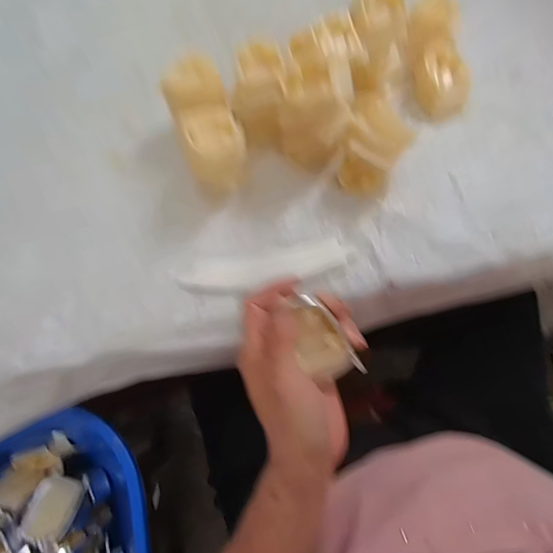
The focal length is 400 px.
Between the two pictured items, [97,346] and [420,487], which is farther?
[97,346]

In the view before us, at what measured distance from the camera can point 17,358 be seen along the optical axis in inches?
13.53

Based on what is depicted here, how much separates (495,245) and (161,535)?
3.035 feet

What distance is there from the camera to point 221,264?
38.8 cm

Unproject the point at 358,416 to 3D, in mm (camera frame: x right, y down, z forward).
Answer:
(105, 183, 528)

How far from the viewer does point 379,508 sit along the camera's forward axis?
303 millimetres

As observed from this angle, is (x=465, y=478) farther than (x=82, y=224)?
No

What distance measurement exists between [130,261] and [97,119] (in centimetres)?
19.1

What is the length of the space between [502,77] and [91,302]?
531 mm

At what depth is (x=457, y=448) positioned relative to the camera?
0.35m

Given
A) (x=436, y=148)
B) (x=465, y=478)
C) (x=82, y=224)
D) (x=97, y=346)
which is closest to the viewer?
(x=465, y=478)

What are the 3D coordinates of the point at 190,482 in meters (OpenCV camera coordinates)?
(-0.208, 0.494, 0.963)

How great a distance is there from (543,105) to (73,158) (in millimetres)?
540

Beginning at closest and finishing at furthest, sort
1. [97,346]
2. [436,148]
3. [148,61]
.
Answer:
[97,346] < [436,148] < [148,61]

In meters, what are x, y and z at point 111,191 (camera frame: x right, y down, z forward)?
(-0.177, -0.091, 0.417)

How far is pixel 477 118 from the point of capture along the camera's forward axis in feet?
1.50

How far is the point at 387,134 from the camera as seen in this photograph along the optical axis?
38.0 centimetres

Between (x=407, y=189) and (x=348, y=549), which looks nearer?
(x=348, y=549)

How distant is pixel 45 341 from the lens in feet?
1.16

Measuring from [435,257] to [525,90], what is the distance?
257 millimetres

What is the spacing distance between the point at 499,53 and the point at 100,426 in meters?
0.64

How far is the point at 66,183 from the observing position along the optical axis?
41.6 centimetres

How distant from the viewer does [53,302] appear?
369mm
